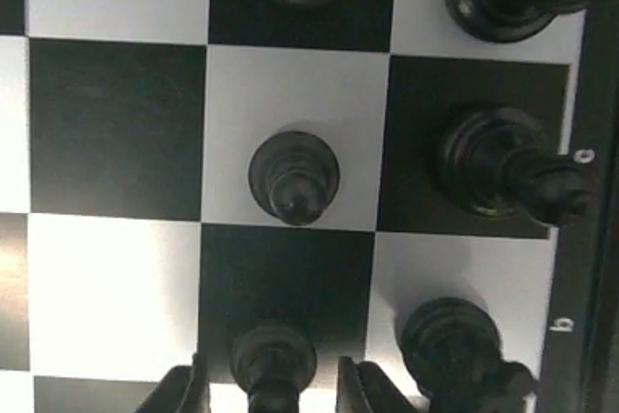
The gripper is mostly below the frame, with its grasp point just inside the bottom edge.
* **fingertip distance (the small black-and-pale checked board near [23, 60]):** 7.1 cm
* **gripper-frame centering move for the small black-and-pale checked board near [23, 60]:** 4.4 cm to the left; 4.1 cm up
